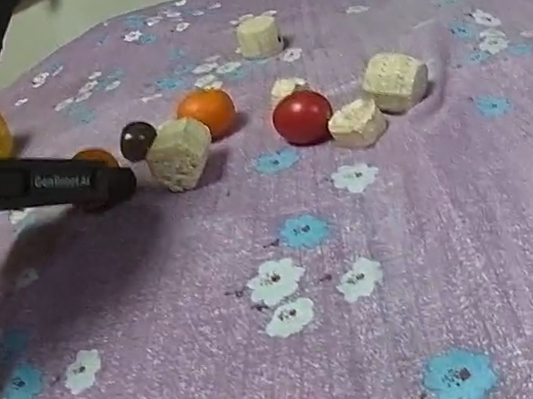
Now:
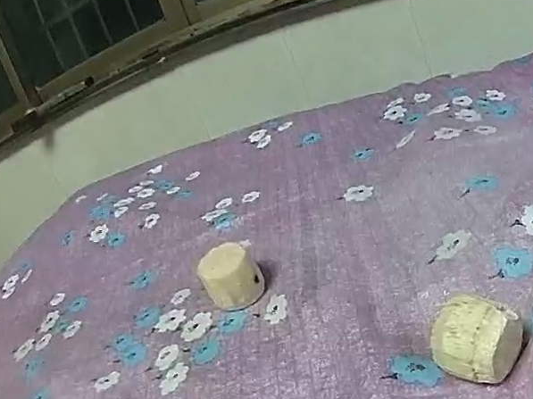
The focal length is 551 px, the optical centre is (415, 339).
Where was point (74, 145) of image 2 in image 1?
[77, 8]
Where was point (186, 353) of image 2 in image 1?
[221, 78]
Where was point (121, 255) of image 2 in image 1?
[155, 45]
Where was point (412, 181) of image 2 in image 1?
[399, 2]
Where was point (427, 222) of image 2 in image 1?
[406, 18]
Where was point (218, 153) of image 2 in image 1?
out of view
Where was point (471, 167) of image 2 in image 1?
out of view
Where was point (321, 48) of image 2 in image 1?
out of view
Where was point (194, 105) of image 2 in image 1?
out of view
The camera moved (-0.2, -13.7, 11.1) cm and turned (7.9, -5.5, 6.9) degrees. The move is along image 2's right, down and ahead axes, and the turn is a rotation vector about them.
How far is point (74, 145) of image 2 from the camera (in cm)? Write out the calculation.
In image 1: (77, 8)
Lens distortion: too large to triangulate
Estimated depth ≈ 126.7 cm
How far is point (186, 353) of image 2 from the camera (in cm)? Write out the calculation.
In image 1: (221, 78)
Lens distortion: too large to triangulate
Estimated depth ≈ 29.0 cm
